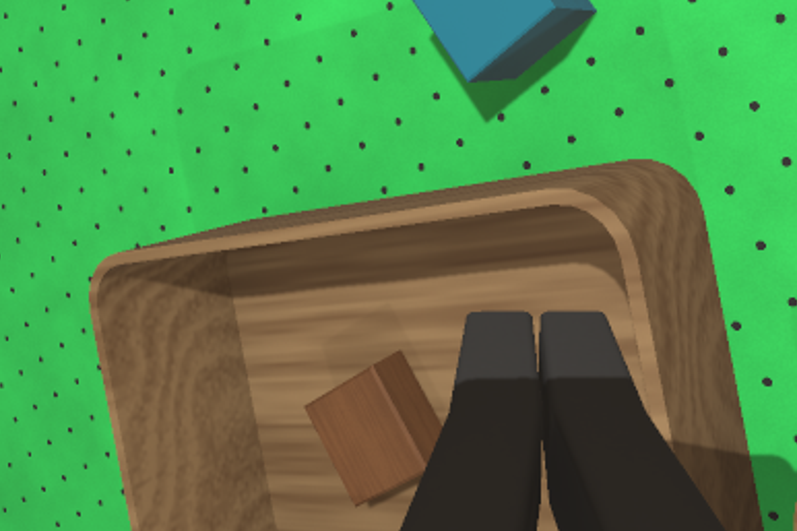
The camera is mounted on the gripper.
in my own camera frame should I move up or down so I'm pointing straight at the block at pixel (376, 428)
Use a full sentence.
For pointing at the block at pixel (376, 428), the required shift in the wrist image is down.
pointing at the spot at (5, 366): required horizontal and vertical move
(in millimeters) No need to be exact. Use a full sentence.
The horizontal and vertical correction to target the spot at (5, 366) is 248 mm to the left and 194 mm down.
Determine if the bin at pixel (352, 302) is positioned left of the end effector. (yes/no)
yes
